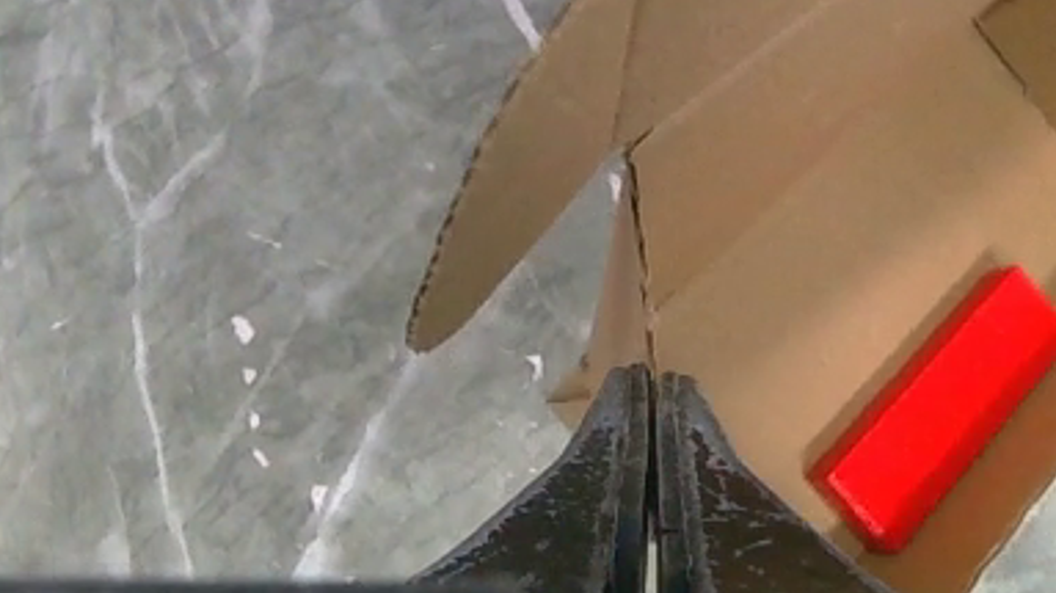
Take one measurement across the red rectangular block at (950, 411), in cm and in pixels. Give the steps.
Actual size ≈ 3.0 cm
Endpoints: (903, 368), (985, 442)
Size in pixels = √((985 - 903)² + (442 - 368)²) = 110 px
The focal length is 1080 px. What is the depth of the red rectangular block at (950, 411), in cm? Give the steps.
Depth = focal length · actual size / size in pixels = 1080 · 3.0 / 110 = 29.5 cm
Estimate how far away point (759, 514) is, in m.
0.10
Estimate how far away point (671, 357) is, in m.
0.28
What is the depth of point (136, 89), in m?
0.26
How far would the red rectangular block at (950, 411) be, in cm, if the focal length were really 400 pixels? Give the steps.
Depth = focal length · actual size / size in pixels = 400 · 3.0 / 110 = 10.9 cm
